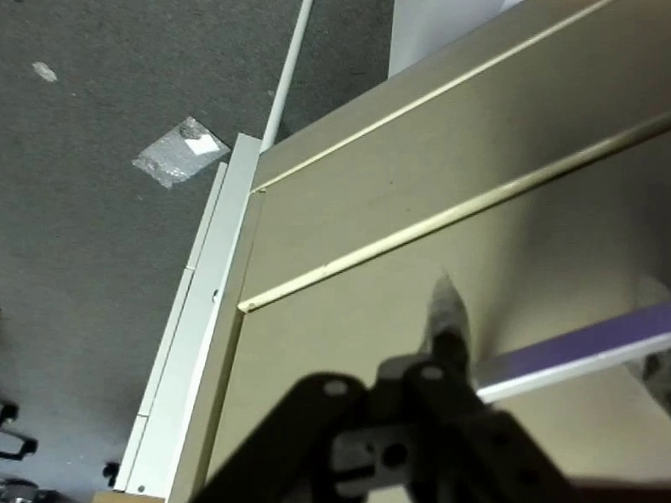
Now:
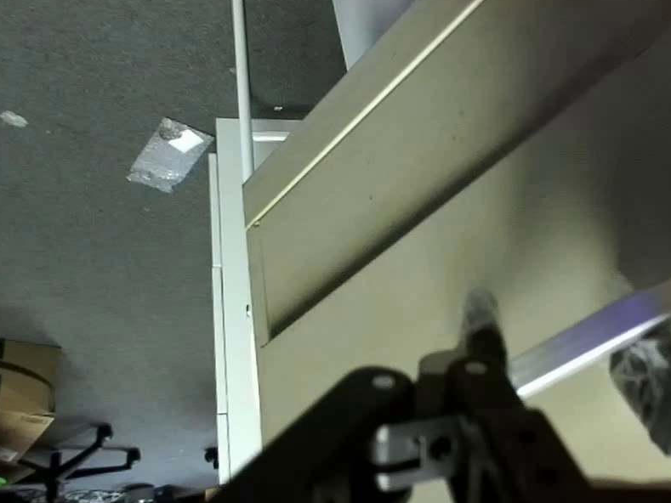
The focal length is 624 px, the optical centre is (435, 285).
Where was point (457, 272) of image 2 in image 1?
[464, 270]
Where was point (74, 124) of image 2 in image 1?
[101, 95]
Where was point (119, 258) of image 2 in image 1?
[94, 238]
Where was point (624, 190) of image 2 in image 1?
[665, 220]
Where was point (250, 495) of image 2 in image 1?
on the gripper
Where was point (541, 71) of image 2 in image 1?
[603, 100]
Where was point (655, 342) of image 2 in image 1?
moved
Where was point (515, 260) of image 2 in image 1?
[531, 269]
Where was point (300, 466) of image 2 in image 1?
on the gripper
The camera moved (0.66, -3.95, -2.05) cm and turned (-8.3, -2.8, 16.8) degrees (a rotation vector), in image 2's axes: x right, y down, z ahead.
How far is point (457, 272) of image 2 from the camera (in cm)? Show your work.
Match in image 1: (464, 270)
Lens distortion: small
With the camera's turn undone = (464, 270) rotated by (8.3, 2.8, -16.8) degrees = (476, 167)
Disparity in y = 167 - 272 = -105 px
Pixels from centre = 167 - 285 = -118 px
Depth = (focal length × move down - pixels from centre × move ahead) / disparity = (624 × (-3.95) - (-118) × (-2.05)) / (-105) = (-2464.8 - 241.9) / (-105) = -2706.7 / (-105) = 25.8 cm
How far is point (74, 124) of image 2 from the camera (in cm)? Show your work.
Match in image 1: (101, 95)
Lens distortion: small
With the camera's turn undone = (101, 95) rotated by (8.3, 2.8, -16.8) degrees = (71, 104)
Disparity in y = 104 - 124 = -20 px
Pixels from centre = 104 - 285 = -181 px
Depth = (focal length × move down - pixels from centre × move ahead) / disparity = (624 × (-3.95) - (-181) × (-2.05)) / (-20) = (-2464.8 - 371.05) / (-20) = -2835.85 / (-20) = 141.8 cm
